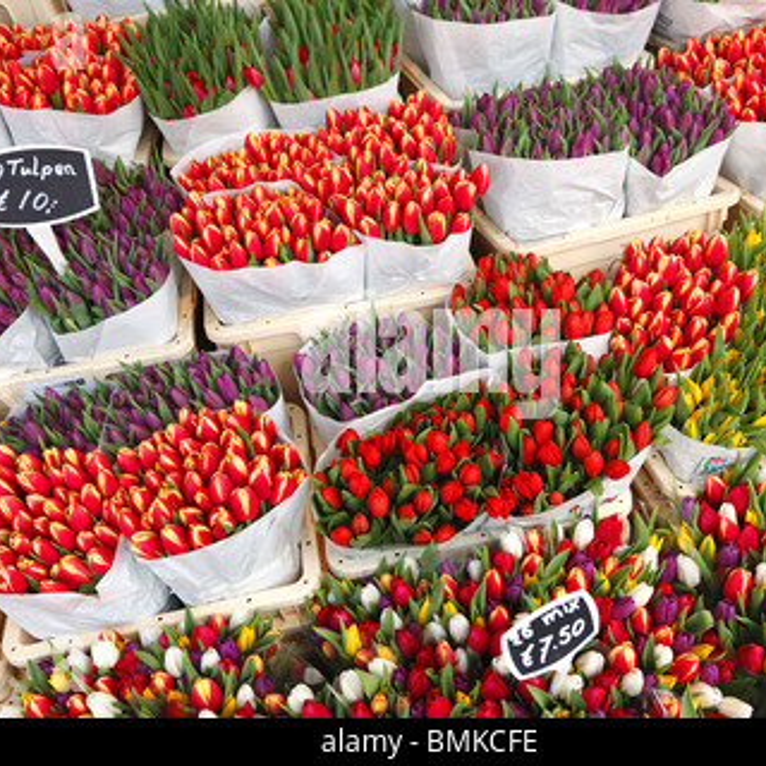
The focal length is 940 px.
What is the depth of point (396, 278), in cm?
135.6
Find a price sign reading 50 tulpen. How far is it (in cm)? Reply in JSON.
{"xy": [32, 190], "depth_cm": 121.5}
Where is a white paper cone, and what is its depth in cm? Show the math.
Location: (554, 192)
Edges: (482, 199), (623, 190)
Size in the image = sqrt((623 - 482)^2 + (199 - 190)^2) = 141 px
Physical size: about 21.2 cm
Distance = focal length * physical size / size in the image = 940 * 21.2 / 141 = 141.3 cm
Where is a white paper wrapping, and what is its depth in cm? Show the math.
Location: (87, 609)
Edges: (8, 616), (166, 587)
Size in the image = sqrt((166 - 8)^2 + (616 - 587)^2) = 161 px
Physical size: about 18.5 cm
Distance = focal length * physical size / size in the image = 940 * 18.5 / 161 = 108.0 cm
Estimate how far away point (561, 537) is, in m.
1.12
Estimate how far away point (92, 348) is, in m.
1.32
